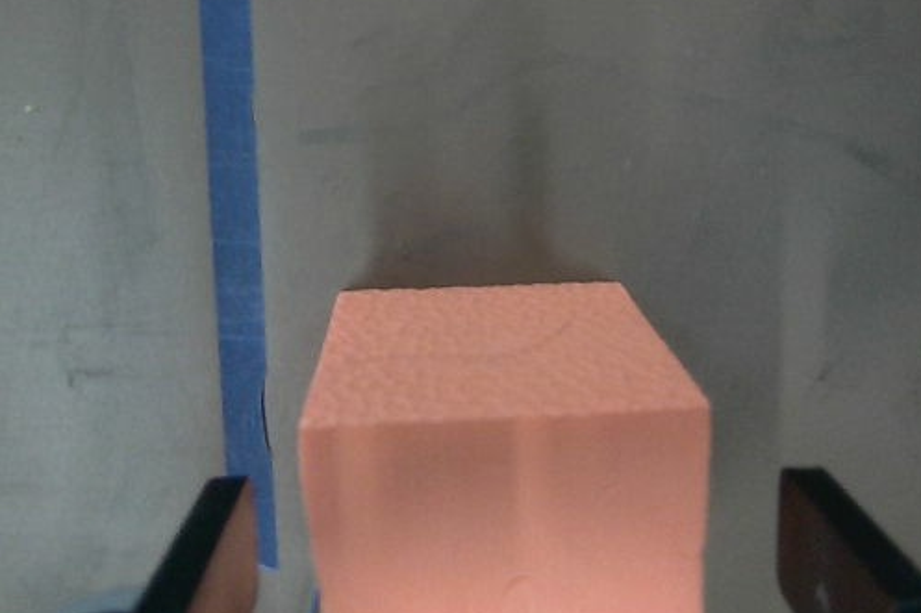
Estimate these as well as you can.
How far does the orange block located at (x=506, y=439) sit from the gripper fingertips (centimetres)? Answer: roughly 4.2cm
